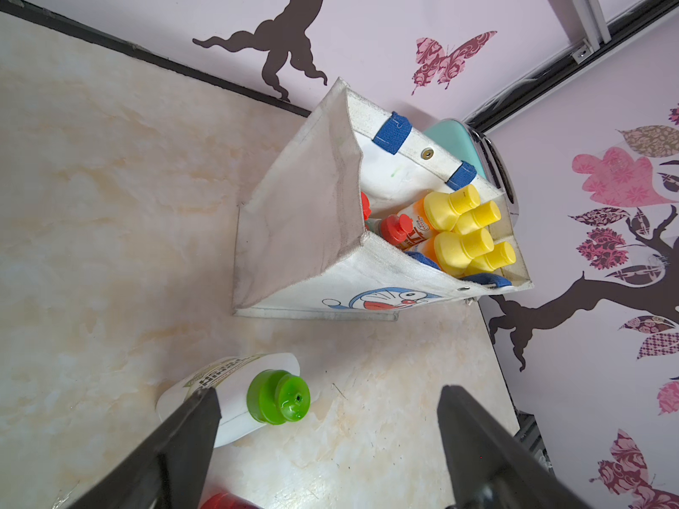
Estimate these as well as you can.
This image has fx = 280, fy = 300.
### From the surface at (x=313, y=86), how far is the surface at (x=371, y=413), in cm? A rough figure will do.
approx. 57 centimeters

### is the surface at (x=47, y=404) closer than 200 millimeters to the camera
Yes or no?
no

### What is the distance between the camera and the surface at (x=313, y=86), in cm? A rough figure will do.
approx. 57 centimeters

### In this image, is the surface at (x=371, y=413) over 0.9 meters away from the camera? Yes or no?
no

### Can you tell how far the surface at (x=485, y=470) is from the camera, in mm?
approx. 66 millimeters

